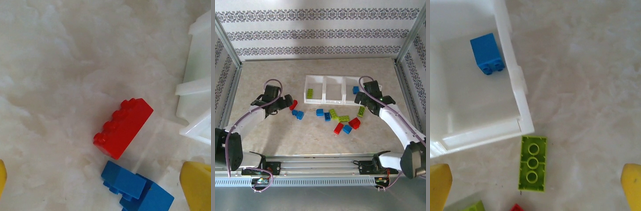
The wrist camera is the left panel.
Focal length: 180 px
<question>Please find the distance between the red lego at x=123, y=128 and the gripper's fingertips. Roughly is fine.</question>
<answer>8cm.</answer>
